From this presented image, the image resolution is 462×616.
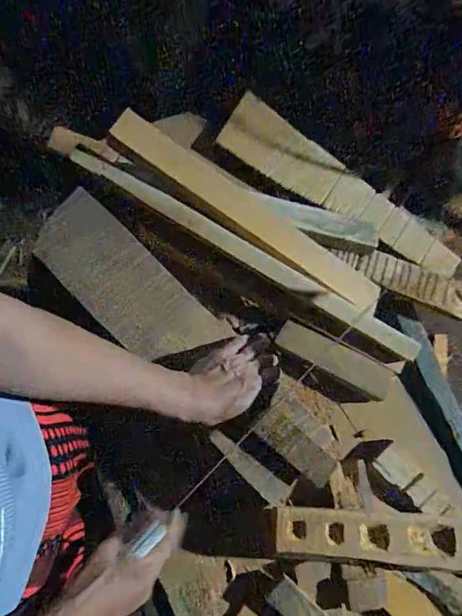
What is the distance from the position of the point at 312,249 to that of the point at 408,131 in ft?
0.84

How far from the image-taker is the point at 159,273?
549 millimetres

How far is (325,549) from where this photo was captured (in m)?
0.51

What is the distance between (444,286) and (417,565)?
0.38 metres

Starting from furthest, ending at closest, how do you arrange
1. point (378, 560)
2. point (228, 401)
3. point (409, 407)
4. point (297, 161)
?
point (297, 161)
point (409, 407)
point (378, 560)
point (228, 401)

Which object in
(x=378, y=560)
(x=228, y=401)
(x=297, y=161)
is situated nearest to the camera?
(x=228, y=401)

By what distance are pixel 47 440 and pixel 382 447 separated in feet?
1.43

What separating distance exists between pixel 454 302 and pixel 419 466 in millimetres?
237

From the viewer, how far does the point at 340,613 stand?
530 millimetres

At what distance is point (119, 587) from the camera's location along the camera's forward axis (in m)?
0.37

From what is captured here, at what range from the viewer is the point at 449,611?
0.55m

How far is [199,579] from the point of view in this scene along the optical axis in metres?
0.53

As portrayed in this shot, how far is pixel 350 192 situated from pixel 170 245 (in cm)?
29.8

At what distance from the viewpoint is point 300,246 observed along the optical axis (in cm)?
63.3

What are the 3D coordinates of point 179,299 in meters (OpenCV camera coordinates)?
(-0.066, -0.009, 0.545)

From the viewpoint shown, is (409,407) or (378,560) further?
(409,407)

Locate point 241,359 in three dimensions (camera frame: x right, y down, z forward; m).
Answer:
(0.010, 0.060, 0.490)

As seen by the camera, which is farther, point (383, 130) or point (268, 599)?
point (383, 130)

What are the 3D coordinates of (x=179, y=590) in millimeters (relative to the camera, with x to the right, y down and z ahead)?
(-67, 364, 526)

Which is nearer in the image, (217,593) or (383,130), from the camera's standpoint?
(217,593)

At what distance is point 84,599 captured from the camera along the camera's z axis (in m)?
0.35

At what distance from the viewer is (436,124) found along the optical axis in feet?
2.29

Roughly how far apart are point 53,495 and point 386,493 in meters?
0.42
